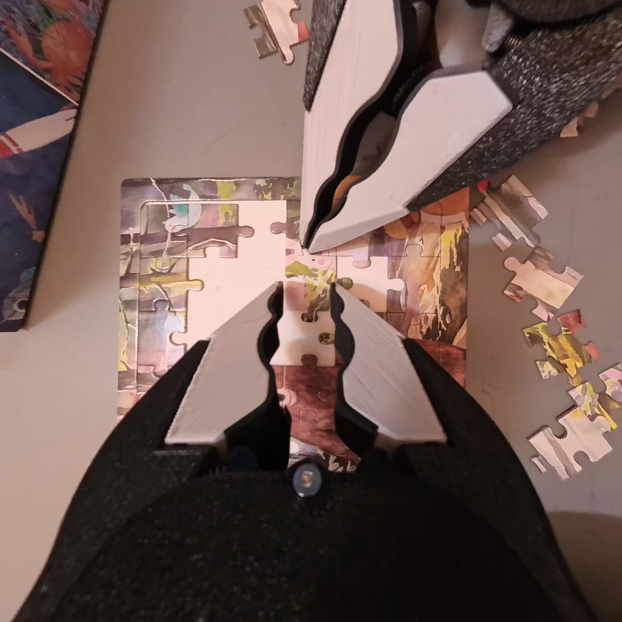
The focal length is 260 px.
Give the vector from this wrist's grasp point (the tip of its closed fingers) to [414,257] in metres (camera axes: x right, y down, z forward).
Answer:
(0.062, -0.018, 0.005)

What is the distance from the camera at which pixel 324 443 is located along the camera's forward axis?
0.526 feet

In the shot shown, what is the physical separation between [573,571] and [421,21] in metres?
0.284

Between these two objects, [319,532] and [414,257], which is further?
[414,257]

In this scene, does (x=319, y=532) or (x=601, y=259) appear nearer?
(x=319, y=532)

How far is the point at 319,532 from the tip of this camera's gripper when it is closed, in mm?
120

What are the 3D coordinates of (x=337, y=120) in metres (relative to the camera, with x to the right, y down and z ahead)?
(0.010, -0.075, 0.102)

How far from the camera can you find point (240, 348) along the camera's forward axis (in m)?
0.090

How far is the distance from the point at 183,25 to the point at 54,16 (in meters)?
0.068

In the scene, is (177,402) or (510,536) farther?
(177,402)

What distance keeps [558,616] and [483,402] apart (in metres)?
0.138

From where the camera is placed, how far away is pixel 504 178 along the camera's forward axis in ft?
0.509

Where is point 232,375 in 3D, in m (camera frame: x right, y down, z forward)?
(-0.024, 0.020, 0.079)

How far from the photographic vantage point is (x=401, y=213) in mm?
108

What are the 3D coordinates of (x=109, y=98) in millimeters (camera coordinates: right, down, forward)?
(-130, -137, 168)

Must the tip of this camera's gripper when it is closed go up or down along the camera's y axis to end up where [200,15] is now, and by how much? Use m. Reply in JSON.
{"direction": "up", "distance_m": 0.172}

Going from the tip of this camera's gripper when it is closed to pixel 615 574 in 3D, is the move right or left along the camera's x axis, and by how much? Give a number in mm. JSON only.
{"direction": "right", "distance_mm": 176}

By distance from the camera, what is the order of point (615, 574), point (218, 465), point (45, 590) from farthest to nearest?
1. point (615, 574)
2. point (218, 465)
3. point (45, 590)

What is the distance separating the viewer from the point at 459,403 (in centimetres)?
7.2

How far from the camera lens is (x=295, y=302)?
162mm

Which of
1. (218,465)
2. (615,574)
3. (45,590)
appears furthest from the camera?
(615,574)

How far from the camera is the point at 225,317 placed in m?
0.164

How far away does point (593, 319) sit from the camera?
152mm

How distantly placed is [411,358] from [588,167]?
176mm

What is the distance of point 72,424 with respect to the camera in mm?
169

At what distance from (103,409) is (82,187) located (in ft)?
0.473

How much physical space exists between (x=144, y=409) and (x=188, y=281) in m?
0.111
